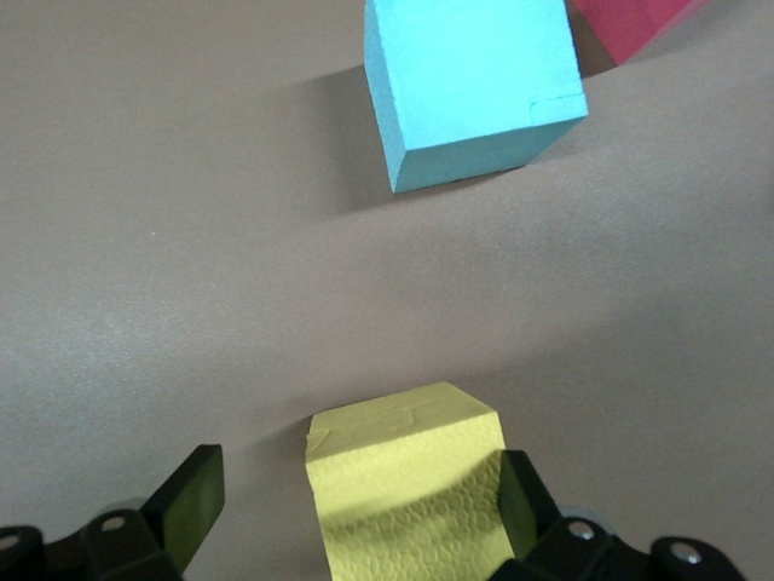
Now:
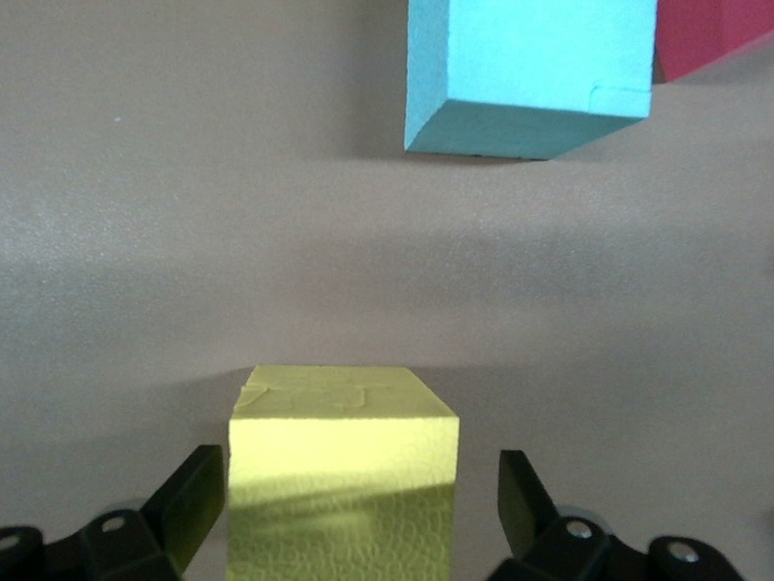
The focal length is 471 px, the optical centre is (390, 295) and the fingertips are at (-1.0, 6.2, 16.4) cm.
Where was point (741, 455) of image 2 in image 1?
out of view
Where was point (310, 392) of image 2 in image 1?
[365, 424]
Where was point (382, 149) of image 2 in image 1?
[374, 197]
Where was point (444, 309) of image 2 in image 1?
[464, 322]
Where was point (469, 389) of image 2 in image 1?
[506, 388]
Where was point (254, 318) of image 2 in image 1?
[300, 370]
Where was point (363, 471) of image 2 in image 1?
[427, 478]
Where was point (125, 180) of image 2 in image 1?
[169, 281]
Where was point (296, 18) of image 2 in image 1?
[276, 110]
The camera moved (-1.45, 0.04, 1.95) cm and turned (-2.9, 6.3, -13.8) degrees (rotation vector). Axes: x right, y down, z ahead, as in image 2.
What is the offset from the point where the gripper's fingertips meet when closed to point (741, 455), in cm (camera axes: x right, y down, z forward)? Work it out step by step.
In image 1: out of view, so can't triangulate
Depth ≈ 22.2 cm
Right of the camera ≈ 16.8 cm
Down from the camera ≈ 7.6 cm
Offset = (right, down, depth) - fingertips = (16.8, 7.6, 22.2) - (-1.0, 6.2, 16.4) = (17.8, 1.4, 5.8) cm
Between the fingers? no
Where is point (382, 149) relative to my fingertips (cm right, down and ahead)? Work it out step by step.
In image 1: (374, 197)
Lens distortion: small
Corrected for the turn = (374, 197) rotated by (2.9, -6.3, 13.8) degrees = (349, 164)
Parallax in x = 349 - 382 = -33 px
Pixels from centre = 349 - 390 = -41 px
Depth = (focal length · move right - pixels from centre · move ahead) / parallax = (471 · (-1.45) - (-41) · 1.95) / (-33) = (-682.95 - (-79.95)) / (-33) = -603 / (-33) = 18.3 cm
Right of the camera = (x - centre x) · depth / focal length = (382 - 390) · 18.3 / 471 = -0.3 cm
Down from the camera = (y - centre y) · depth / focal length = (149 - 295) · 18.3 / 471 = -5.7 cm
Offset = (right, down, depth) - fingertips = (-0.3, -5.7, 18.3) - (-1.0, 6.2, 16.4) = (0.7, -11.9, 1.9) cm
Between the fingers? no
